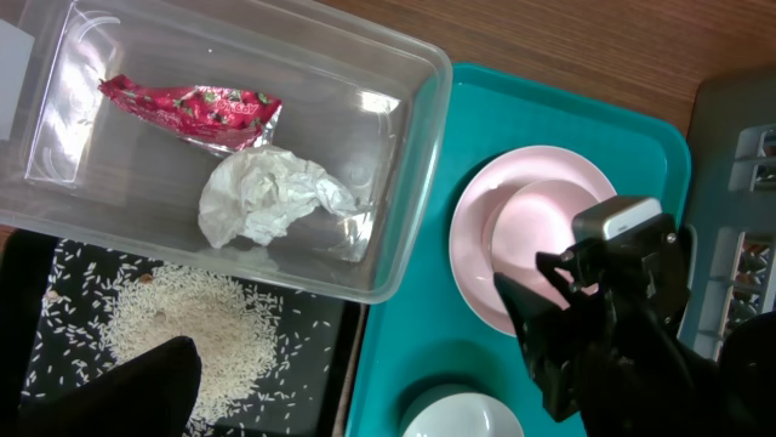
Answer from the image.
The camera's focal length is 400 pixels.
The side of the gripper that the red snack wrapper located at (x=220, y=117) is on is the left.
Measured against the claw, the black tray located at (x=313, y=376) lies left.
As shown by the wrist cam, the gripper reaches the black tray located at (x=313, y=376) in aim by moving down.
